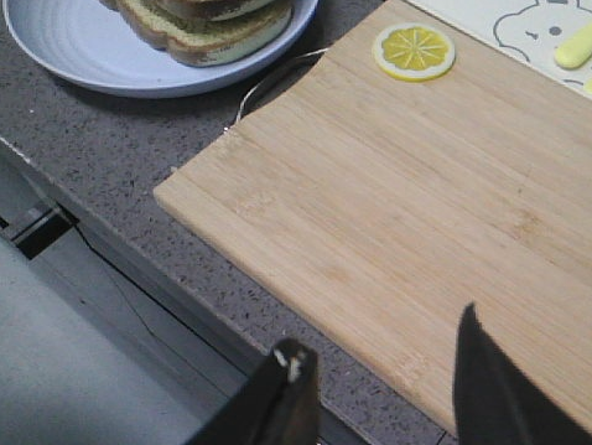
Query: With respect to the plate @ (76,37), what is the relative position of the lemon @ (413,52) along the camera's left/right, up/down and forward/back axes? Roughly is fine.
Result: Right: 245 millimeters, down: 15 millimeters and back: 19 millimeters.
Query: Is the measured width of the lemon above 90 millimeters? Yes or no?
Result: No.
